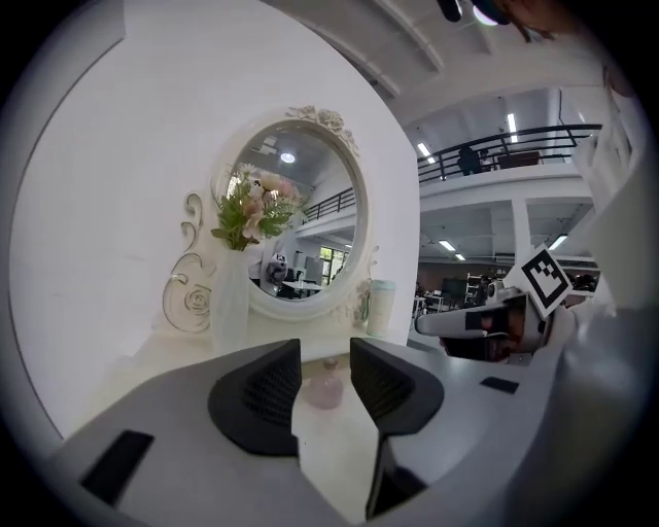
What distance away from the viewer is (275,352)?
0.073 metres

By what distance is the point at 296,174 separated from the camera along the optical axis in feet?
1.417

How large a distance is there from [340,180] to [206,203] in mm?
434

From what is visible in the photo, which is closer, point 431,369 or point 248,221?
point 431,369

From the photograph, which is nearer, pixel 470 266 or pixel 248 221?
pixel 248 221

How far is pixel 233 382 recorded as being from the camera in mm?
45

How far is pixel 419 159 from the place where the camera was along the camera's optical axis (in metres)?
2.686

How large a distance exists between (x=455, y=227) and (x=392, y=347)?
4.286 meters

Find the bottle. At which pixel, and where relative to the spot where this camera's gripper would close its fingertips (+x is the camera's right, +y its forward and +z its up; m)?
[325,387], offset (-0.013, 0.215, -0.254)

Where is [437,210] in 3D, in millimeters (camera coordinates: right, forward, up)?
(1970, 2387, 965)

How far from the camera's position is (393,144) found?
723 mm

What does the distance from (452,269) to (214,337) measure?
19.532 ft

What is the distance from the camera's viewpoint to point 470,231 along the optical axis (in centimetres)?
295.1

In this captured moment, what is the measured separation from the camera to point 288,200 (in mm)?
259

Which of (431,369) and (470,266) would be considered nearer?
(431,369)

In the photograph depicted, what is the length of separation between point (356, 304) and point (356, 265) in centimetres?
14.0

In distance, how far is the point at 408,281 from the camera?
81.9cm

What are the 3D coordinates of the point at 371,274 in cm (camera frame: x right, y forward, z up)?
(16.5, 57.8, -4.0)
